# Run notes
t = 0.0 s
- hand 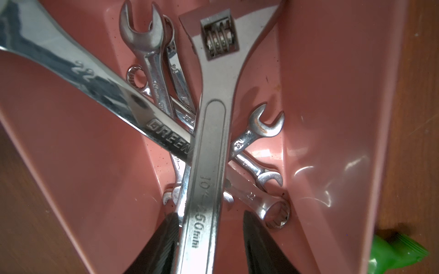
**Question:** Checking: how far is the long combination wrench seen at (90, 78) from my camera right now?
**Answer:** Around 7.4cm.

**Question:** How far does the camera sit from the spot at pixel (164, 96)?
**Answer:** Estimated at 12.5cm.

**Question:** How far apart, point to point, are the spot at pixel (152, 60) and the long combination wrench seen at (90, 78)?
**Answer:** Best guess: 5.2cm.

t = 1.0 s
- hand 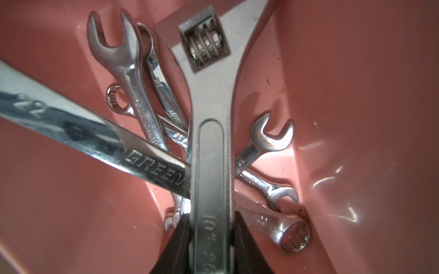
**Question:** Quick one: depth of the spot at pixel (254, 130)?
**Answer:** I'd estimate 10.7cm.

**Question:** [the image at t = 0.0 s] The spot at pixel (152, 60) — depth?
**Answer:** Close to 11.7cm.

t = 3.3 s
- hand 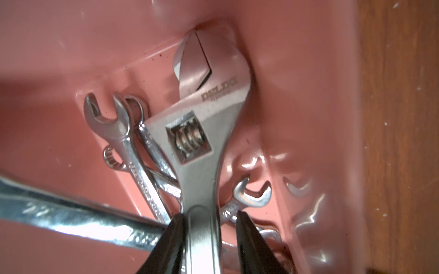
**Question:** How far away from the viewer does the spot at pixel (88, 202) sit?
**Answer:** Depth: 7.7cm.

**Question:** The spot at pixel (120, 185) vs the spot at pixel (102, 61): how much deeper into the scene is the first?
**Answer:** Close to 3.7cm.

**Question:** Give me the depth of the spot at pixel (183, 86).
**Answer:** Roughly 8.5cm.

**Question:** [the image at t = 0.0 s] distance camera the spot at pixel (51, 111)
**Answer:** 8.4cm, roughly.

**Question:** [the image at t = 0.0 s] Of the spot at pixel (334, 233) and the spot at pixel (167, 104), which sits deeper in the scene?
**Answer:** The spot at pixel (167, 104) sits farther back.

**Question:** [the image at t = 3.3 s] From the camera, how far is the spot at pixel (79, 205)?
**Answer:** About 7.4cm.

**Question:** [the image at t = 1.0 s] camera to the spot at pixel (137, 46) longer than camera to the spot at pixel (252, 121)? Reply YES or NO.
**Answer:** NO

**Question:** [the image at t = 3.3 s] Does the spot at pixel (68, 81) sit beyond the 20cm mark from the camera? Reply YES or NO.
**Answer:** NO

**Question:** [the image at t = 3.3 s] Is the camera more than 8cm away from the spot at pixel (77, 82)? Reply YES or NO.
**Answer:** YES

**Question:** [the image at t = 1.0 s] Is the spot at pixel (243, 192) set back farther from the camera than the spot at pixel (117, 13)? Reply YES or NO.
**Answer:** YES

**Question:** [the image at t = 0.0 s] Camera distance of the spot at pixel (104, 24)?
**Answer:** The depth is 12.6cm.

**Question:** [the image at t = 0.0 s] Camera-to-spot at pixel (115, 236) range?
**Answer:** 11.2cm or so.

